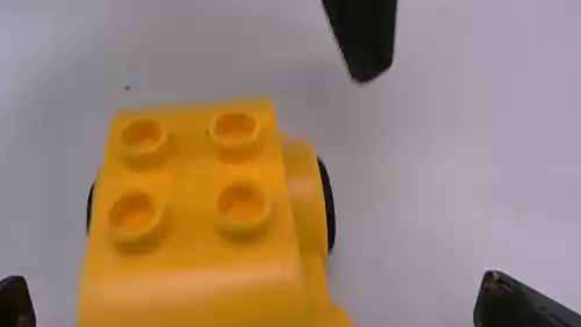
With respect to the gripper tips, the lateral displacement of the studded yellow block near (206, 310) is 0.7 cm to the left.
Relative to the camera, the studded yellow block near (206, 310) sits at a depth of 6.5 cm.
